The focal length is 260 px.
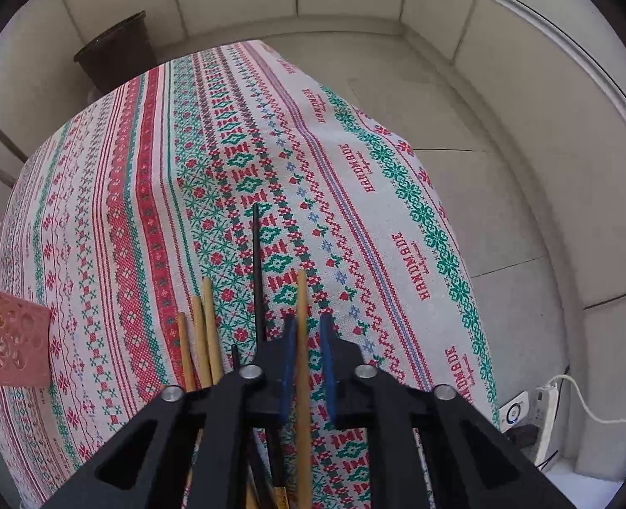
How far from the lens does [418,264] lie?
135 millimetres

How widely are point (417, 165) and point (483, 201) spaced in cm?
42.1

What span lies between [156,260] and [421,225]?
161 millimetres

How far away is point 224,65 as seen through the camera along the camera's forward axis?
20.3cm

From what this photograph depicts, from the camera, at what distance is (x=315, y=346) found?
12.1cm

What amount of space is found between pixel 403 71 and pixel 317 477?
92.7 centimetres

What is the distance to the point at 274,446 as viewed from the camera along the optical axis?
0.100 m

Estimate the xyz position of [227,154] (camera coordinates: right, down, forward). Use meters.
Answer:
(-0.055, -0.064, 0.149)

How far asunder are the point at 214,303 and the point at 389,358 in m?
0.096

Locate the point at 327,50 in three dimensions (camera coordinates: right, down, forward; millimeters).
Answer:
(51, -686, 660)

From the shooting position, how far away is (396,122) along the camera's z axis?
1.742ft

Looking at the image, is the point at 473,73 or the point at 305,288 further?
the point at 473,73

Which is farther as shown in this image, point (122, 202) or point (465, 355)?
point (122, 202)

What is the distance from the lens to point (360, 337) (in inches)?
4.82

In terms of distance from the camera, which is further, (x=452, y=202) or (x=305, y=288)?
(x=452, y=202)

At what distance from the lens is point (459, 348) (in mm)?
118

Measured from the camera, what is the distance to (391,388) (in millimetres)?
70

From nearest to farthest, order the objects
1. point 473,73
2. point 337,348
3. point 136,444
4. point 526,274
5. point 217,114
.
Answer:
point 136,444, point 337,348, point 217,114, point 526,274, point 473,73

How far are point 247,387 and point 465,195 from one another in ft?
1.799

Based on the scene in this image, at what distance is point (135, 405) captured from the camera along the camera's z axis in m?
0.103

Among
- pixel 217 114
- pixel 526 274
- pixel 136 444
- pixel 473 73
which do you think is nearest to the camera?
pixel 136 444

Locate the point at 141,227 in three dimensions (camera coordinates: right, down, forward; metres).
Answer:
(-0.111, -0.018, 0.138)

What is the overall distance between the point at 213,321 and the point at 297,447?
0.254ft
